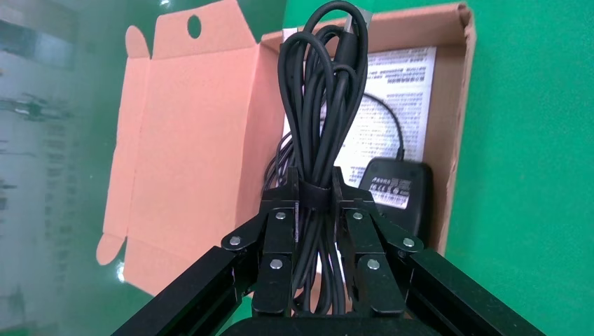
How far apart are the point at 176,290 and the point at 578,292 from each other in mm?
223

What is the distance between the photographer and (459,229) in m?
0.215

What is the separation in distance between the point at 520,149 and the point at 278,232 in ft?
0.580

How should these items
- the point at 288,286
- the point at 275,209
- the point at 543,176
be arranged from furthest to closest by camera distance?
the point at 543,176 → the point at 275,209 → the point at 288,286

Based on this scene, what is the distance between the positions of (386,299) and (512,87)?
189 mm

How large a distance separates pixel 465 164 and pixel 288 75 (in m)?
0.146

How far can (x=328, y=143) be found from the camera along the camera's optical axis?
14.5 cm

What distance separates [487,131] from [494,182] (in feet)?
0.114

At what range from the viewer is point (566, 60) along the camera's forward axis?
0.183 m

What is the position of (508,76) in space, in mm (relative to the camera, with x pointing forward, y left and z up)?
(200, -140, 63)

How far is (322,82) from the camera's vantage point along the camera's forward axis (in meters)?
0.143

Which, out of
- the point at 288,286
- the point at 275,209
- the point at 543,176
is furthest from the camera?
the point at 543,176

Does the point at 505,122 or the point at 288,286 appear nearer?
the point at 288,286

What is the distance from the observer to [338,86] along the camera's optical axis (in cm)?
13.8

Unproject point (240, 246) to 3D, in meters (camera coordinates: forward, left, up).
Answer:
(0.105, 0.020, -0.026)

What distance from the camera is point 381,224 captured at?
120 mm

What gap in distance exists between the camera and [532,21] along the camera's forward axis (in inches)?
7.65

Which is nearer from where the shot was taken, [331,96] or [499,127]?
[331,96]

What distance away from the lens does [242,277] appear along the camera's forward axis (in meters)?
0.107

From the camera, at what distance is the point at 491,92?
206 millimetres

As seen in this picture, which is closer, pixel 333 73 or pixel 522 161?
pixel 333 73

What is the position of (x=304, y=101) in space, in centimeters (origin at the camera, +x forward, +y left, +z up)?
(14.6, -0.3, 3.3)

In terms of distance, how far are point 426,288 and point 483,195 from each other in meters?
0.142
